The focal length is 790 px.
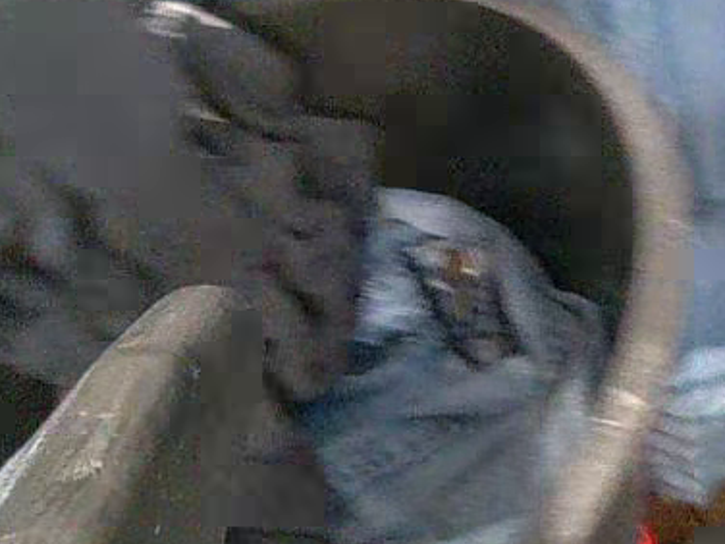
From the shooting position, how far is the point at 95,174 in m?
0.27

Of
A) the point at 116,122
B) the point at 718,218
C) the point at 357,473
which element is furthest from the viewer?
the point at 718,218

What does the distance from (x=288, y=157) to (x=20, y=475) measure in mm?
258

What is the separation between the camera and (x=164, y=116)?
28.0 cm

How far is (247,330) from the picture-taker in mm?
100

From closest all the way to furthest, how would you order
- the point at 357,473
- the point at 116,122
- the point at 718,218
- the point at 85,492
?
the point at 85,492
the point at 116,122
the point at 357,473
the point at 718,218

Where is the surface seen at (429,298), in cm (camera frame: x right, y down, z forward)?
(3.3, 1.2, 38.8)

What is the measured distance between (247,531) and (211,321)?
23.9 cm

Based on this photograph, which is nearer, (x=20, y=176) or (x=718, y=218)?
(x=20, y=176)

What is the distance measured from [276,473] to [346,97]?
0.17m

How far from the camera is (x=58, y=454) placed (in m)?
0.07

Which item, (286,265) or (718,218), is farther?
(718,218)

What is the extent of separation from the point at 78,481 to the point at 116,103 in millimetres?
226

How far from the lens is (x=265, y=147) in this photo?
0.32m

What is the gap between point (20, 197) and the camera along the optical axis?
283mm

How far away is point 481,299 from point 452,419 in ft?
0.19

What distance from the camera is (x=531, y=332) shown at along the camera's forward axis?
35.1 centimetres

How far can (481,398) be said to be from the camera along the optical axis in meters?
0.35

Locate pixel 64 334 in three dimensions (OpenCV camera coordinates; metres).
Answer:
(-0.114, 0.024, 0.318)

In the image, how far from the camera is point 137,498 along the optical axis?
67 millimetres

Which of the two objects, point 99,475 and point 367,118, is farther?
point 367,118

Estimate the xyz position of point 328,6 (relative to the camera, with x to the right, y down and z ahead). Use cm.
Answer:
(-1.4, -11.1, 32.9)

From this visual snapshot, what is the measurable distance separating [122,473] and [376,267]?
1.059ft
